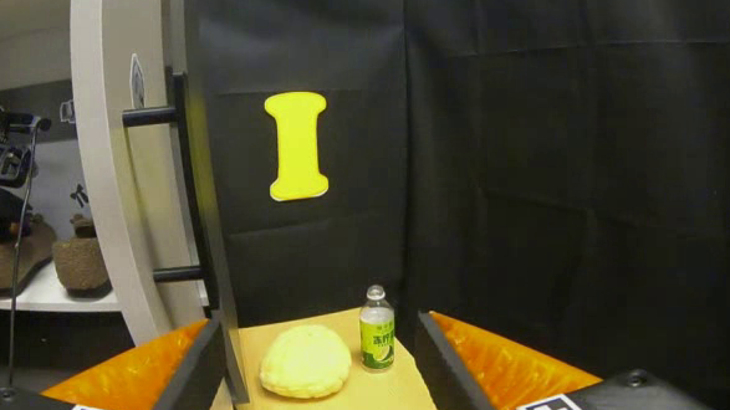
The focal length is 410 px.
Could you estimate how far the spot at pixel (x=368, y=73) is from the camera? 104.8 cm
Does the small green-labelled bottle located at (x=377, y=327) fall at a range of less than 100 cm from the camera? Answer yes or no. yes
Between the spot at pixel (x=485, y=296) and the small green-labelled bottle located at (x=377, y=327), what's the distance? 42.6 cm
